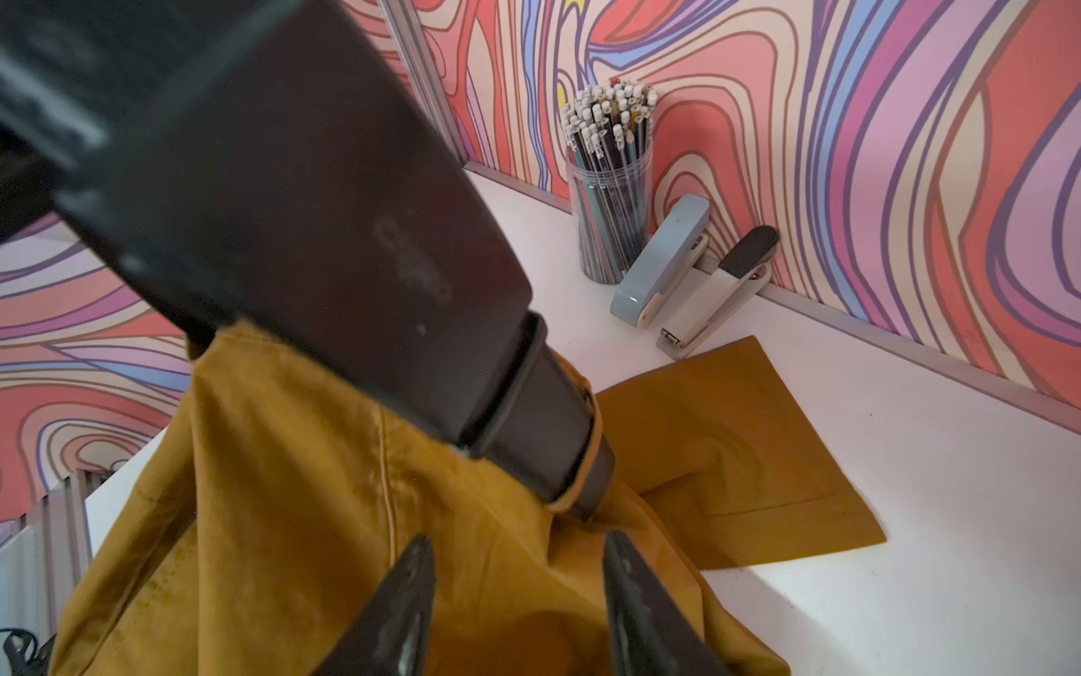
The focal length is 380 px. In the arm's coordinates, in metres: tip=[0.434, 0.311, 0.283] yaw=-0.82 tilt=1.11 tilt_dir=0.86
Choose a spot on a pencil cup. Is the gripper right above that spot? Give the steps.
Pencil cup: at (610, 195)
Spot straight below the gripper: (591, 611)
Error right in the image: about 0.057 m
Error up in the image: about 0.315 m
Image right, in the arm's axes = (cos(yaw), sin(yaw)) = (cos(-0.82), sin(-0.82)) = (0.682, -0.731)
Image up, in the arm's axes = (-sin(yaw), cos(yaw)) = (0.731, 0.682)
Move = error right * image right + error up * image up = 0.057 * (0.682, -0.731) + 0.315 * (0.731, 0.682) = (0.269, 0.173) m
Goal = tip + move = (0.434, 0.311) + (0.269, 0.173) = (0.703, 0.484) m
Length of the move = sqrt(0.269^2 + 0.173^2) = 0.320 m
Lined up (within 0.02 m)? 0.320 >= 0.02, so no
